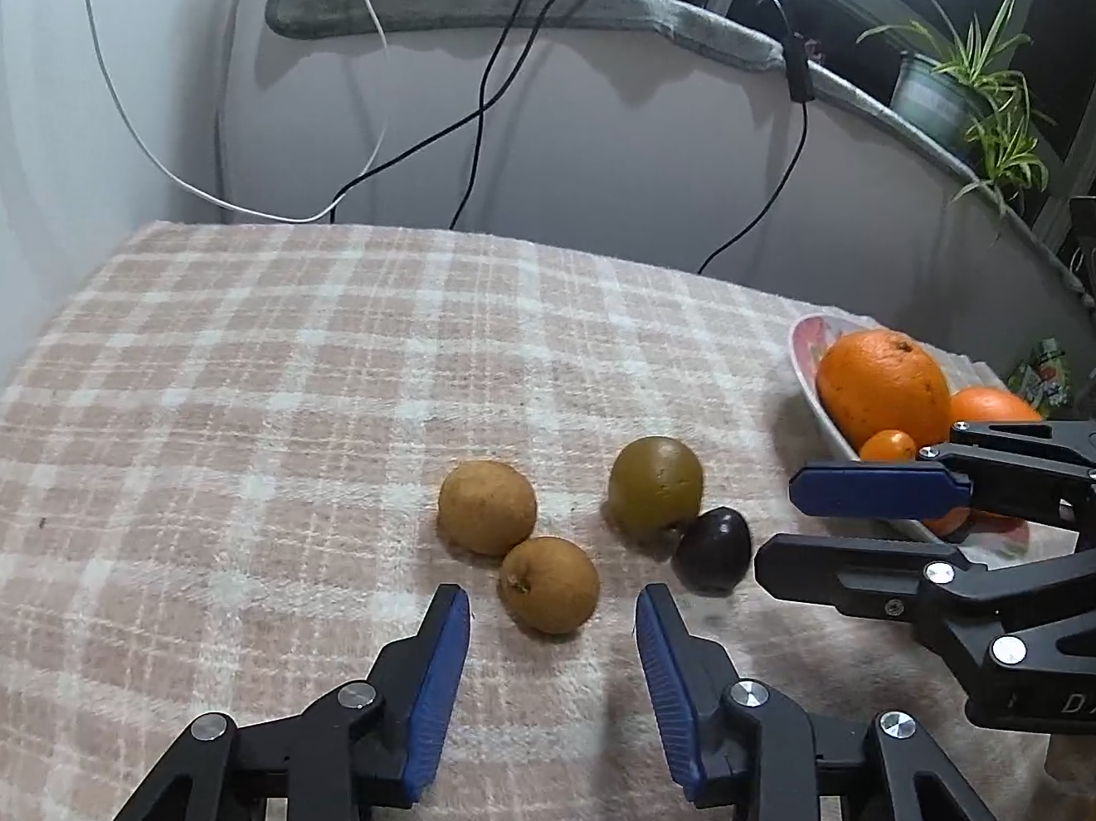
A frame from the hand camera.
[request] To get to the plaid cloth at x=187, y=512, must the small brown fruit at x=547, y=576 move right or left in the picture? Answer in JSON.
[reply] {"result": "left"}
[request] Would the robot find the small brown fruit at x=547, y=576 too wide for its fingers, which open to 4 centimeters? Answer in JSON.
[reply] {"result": false}
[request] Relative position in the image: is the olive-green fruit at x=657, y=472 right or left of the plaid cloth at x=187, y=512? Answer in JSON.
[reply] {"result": "right"}
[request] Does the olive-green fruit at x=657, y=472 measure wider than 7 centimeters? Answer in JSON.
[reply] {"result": false}
